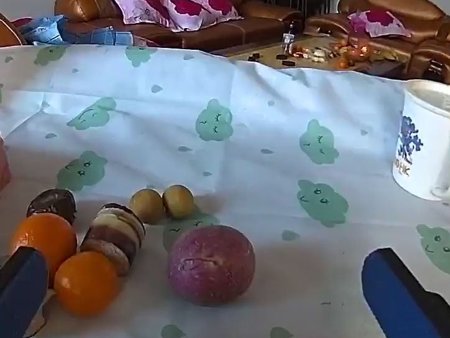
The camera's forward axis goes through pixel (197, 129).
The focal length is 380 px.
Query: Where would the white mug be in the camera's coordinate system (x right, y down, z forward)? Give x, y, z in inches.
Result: (8.3, -0.5, 11.4)
